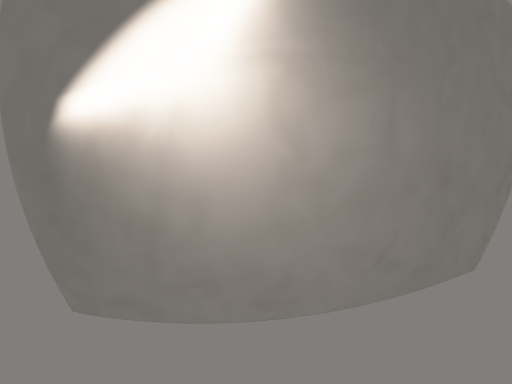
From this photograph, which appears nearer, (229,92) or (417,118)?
(229,92)

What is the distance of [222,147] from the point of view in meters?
1.246

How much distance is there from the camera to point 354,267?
1.753 metres

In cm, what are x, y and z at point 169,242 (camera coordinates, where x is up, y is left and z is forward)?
(-31.4, 53.8, 145.0)

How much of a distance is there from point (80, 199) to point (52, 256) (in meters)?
0.675

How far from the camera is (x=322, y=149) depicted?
4.318 ft

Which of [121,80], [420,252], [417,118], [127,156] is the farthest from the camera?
[420,252]

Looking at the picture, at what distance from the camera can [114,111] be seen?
1084 mm

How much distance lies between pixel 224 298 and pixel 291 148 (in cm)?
118.8

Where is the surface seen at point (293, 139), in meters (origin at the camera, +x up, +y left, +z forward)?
(0.277, -0.198, 1.273)

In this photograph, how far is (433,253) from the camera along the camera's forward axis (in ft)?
6.160

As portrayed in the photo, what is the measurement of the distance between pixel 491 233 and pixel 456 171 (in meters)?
1.504

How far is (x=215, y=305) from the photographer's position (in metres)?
1.741

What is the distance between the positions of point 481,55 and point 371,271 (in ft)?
6.576

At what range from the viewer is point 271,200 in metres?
1.411

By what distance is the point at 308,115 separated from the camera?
4.025 feet

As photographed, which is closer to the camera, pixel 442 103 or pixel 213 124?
pixel 213 124

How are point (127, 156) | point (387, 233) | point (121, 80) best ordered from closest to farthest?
point (121, 80)
point (127, 156)
point (387, 233)

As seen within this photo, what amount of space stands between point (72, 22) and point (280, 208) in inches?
63.56

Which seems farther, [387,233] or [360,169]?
[387,233]

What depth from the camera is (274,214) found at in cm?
145.3

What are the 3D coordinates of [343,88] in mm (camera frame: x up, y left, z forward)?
(552, -467, 1181)

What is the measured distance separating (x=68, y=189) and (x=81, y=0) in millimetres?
1106
